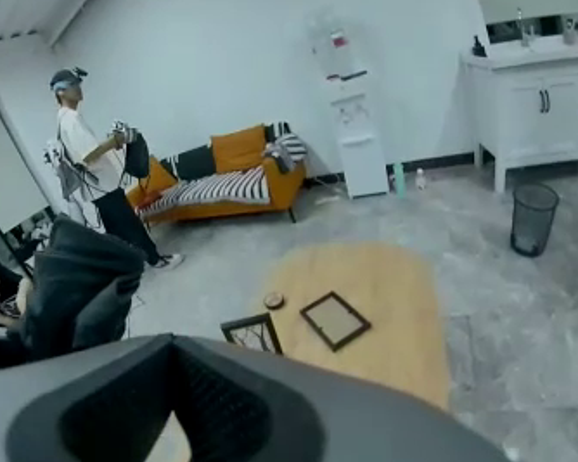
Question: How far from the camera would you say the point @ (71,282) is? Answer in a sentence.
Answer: The camera sees the point @ (71,282) at a depth of 0.12 metres.

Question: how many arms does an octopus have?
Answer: An octopus has eight arms.

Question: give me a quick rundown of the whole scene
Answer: It's an indoor room with pale walls and a grey floor, seen past a dark gripper at the bottom edge. A person in a cap and white top stands at the left near an orange sofa, with a white shelf unit, a sink cabinet and a mesh bin further right. A light wooden table in front holds two dark frames and a small round item.

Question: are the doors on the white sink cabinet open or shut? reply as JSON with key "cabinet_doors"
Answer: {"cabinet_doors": "shut"}

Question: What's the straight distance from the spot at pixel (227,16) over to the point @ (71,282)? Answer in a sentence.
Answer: From the spot at pixel (227,16) to the point @ (71,282) it is 2.33 metres.

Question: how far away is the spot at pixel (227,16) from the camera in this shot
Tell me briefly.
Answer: The depth at the spot at pixel (227,16) is 1.67 metres.

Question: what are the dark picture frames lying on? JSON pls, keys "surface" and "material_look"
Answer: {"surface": "table", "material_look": "light wood"}

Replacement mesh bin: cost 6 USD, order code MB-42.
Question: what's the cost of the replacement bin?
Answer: 6 USD

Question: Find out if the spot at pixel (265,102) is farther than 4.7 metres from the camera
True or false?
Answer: False

